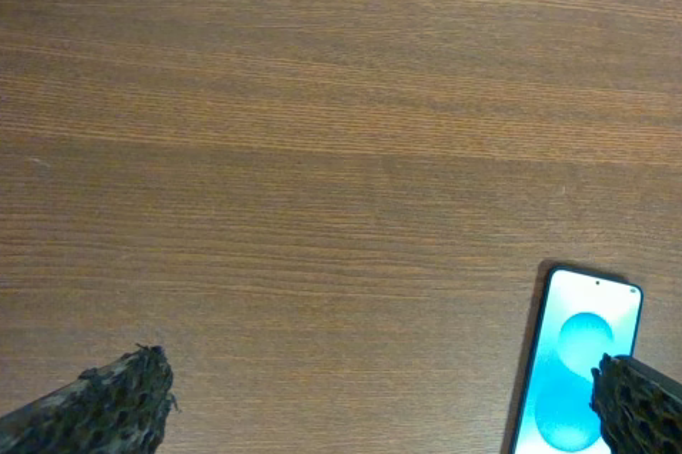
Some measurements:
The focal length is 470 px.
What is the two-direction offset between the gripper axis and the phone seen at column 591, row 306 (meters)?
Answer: Move 0.151 meters right and 0.144 meters down.
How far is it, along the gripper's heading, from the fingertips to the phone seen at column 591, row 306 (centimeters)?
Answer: Approximately 21.0 centimeters.
